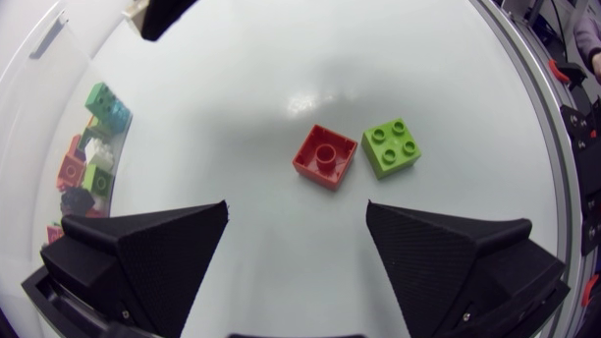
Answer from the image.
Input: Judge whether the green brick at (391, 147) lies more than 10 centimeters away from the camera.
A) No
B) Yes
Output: B) Yes
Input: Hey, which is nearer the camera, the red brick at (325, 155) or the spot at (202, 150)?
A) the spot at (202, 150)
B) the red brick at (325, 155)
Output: B) the red brick at (325, 155)
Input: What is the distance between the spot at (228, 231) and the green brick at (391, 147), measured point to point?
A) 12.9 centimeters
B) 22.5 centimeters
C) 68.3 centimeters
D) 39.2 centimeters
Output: A) 12.9 centimeters
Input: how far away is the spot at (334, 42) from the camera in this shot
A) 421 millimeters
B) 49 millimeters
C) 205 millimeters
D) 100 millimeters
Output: C) 205 millimeters
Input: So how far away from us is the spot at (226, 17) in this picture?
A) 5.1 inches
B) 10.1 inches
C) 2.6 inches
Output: B) 10.1 inches
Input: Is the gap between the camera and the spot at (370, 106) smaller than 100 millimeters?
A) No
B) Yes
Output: A) No
